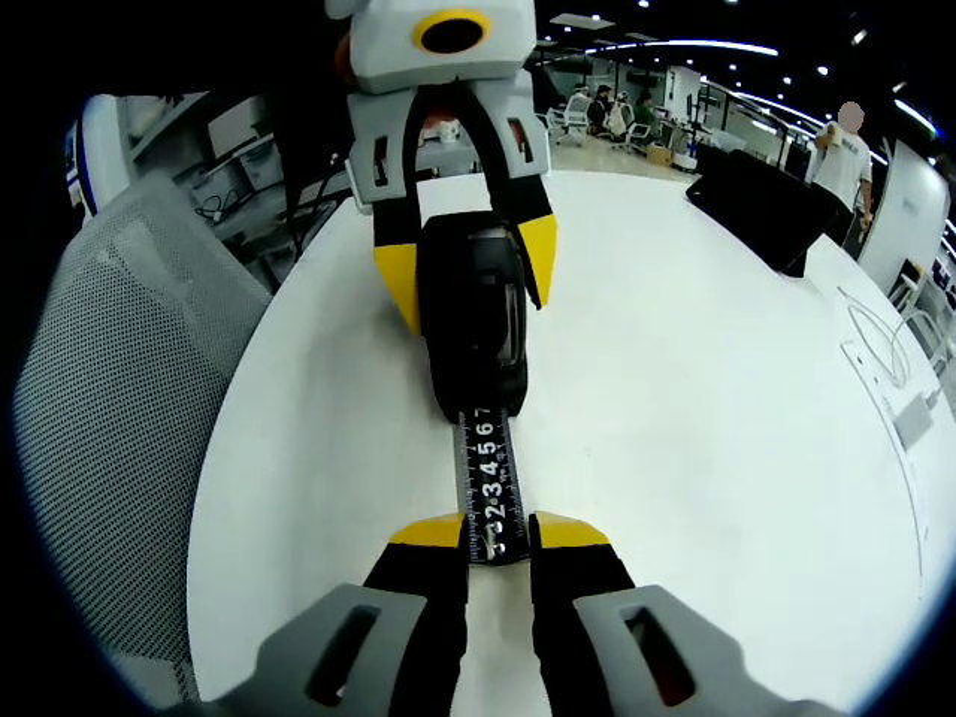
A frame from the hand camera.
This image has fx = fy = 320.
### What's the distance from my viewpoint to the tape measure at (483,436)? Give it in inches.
approx. 5.6 in

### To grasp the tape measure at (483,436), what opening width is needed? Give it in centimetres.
approx. 2.3 cm

